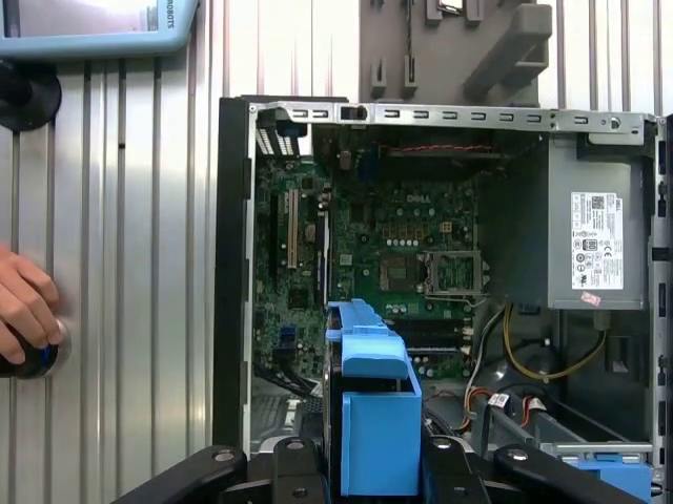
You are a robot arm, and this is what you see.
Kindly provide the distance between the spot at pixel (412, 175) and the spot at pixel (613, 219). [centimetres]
16.9 cm.
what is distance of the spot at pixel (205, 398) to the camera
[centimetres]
47.5 cm.
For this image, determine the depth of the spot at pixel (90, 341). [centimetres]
47.2 cm.
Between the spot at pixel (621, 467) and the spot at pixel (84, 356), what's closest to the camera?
The spot at pixel (621, 467).
